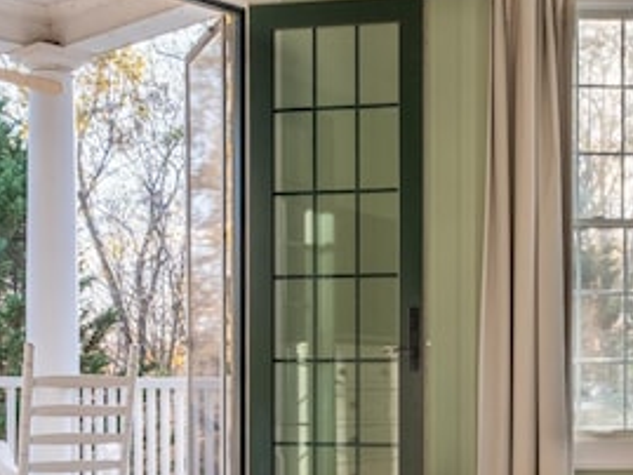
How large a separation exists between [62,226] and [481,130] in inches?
95.6

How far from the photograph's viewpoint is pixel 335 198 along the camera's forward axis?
4.57 m

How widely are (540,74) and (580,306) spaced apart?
1.00 m

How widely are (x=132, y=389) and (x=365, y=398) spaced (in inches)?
43.2

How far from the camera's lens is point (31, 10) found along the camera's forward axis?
5.95 meters

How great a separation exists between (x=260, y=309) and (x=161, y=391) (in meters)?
1.48

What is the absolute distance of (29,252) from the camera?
5957 millimetres

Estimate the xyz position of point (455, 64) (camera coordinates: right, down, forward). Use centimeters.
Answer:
(62, -76, 482)

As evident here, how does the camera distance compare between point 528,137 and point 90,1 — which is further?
point 90,1

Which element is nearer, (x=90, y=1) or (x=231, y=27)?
(x=231, y=27)

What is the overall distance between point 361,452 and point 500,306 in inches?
33.1

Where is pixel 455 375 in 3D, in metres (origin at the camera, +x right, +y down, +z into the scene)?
(0.61, 0.60, 4.70)

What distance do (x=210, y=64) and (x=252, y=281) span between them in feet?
3.82

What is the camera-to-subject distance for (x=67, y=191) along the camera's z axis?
5979 mm

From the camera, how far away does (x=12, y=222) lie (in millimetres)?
9045

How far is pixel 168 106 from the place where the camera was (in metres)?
8.77

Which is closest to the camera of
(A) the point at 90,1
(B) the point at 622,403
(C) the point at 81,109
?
(B) the point at 622,403

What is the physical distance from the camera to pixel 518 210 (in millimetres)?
4485

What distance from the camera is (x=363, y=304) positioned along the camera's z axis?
451cm

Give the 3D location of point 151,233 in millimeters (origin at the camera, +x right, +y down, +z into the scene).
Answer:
(-1298, -15, 8895)

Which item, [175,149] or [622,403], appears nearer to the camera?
[622,403]

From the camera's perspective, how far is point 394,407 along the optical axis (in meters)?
4.42

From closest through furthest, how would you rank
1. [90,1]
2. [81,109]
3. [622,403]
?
[622,403] → [90,1] → [81,109]
